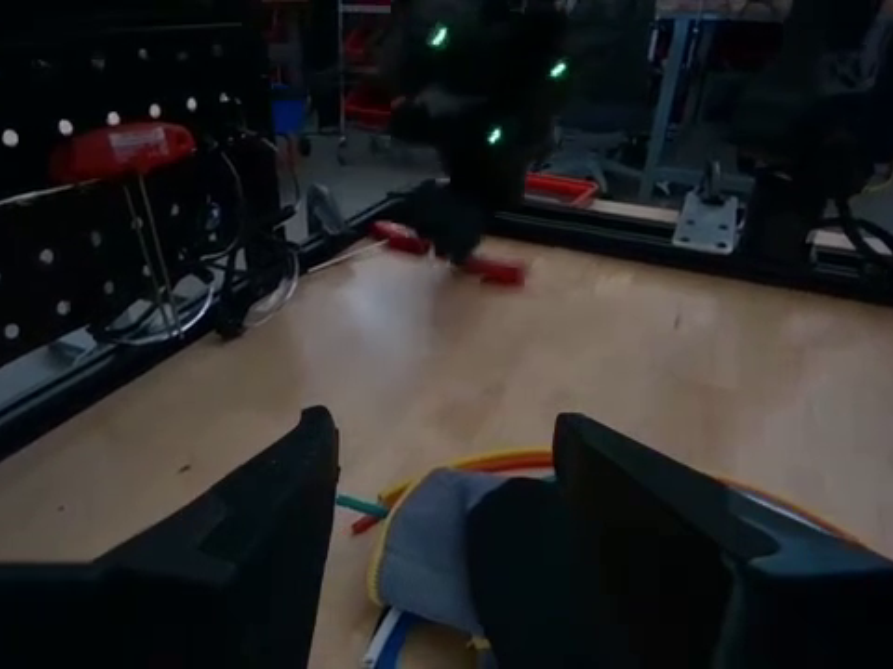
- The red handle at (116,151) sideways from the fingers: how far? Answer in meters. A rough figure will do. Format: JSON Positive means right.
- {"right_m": -0.16}
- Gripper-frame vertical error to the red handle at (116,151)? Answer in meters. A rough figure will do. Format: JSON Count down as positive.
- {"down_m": -0.04}
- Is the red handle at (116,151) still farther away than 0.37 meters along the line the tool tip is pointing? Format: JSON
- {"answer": false}
